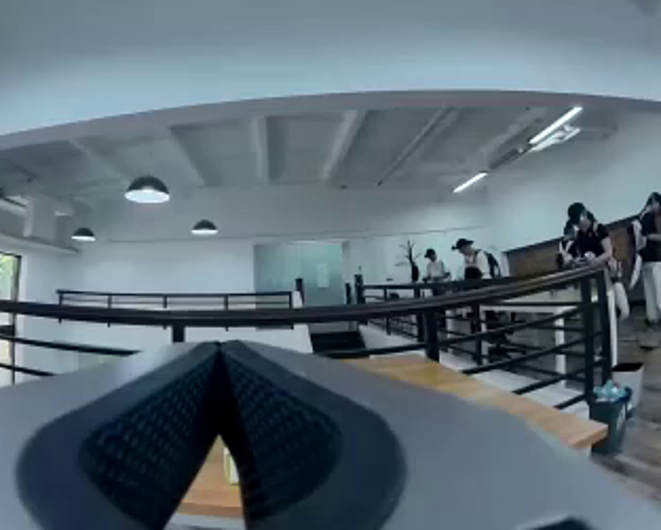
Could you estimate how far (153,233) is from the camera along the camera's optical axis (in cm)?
617.7

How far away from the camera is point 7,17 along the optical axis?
117.3cm

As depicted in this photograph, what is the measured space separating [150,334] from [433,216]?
6764mm

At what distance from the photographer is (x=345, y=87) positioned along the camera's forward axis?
1.63 m

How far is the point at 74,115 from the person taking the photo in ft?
4.38

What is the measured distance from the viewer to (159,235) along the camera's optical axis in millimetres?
6225

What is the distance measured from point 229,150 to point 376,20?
4022mm

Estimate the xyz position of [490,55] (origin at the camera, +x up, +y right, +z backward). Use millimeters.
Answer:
(1276, 1157, -1848)

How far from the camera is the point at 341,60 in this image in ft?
5.42

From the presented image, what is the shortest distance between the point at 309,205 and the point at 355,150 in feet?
5.80

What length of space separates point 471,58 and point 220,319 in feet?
7.11

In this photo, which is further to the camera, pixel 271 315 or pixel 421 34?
pixel 421 34

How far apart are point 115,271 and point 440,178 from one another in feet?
25.15

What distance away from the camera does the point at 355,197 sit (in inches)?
286.39

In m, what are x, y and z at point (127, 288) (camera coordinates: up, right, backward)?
(-0.700, -4.307, -6.069)

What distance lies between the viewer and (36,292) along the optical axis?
5150 mm

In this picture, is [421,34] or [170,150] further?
[170,150]

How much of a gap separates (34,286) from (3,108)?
592.2 cm

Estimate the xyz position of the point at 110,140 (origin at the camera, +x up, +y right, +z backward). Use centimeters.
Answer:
(184.9, -332.7, -382.1)

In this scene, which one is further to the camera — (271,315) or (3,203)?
(3,203)

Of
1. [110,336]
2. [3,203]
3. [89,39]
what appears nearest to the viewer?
[89,39]

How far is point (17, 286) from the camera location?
4.79 meters

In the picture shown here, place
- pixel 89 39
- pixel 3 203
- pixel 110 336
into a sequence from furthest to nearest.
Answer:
pixel 110 336 → pixel 3 203 → pixel 89 39
